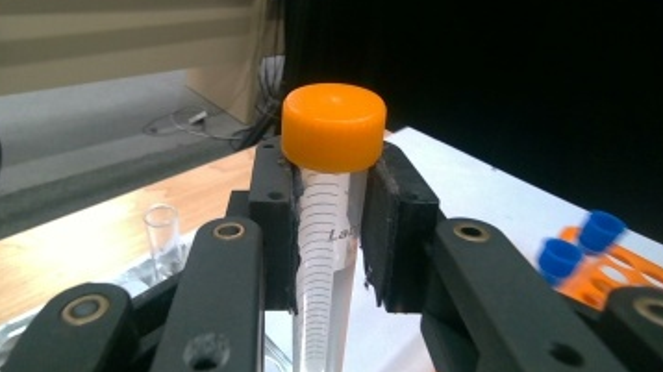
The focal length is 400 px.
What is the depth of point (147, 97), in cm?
214.6
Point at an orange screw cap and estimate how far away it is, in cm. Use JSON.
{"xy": [332, 128], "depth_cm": 8.6}
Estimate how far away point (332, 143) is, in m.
0.09
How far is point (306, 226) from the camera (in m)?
0.10
